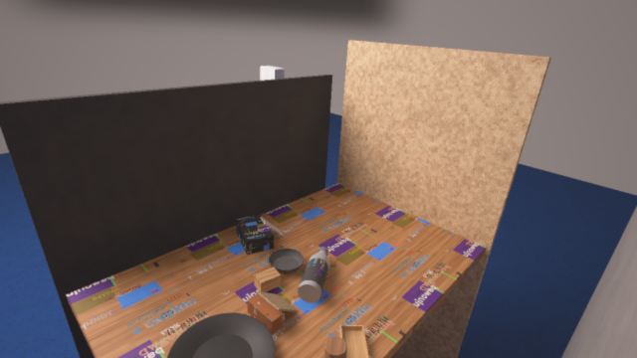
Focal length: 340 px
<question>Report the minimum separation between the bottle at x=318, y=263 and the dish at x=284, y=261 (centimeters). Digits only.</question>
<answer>1.7</answer>
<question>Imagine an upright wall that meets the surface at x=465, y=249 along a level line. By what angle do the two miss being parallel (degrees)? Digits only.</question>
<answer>90</answer>
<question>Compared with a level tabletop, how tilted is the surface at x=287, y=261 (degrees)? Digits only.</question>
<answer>2</answer>
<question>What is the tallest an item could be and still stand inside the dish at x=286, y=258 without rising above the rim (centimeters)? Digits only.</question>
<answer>2.1</answer>
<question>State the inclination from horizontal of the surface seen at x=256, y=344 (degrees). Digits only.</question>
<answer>21</answer>
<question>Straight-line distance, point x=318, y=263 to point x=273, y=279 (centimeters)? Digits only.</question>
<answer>12.6</answer>
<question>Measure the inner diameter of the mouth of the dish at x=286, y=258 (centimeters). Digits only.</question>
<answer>9.5</answer>
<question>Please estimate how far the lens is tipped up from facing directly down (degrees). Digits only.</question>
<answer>66</answer>
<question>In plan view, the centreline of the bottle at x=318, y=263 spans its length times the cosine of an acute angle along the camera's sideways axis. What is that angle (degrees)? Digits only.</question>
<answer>78</answer>
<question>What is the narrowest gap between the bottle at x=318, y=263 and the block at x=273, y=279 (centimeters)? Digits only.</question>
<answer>5.6</answer>
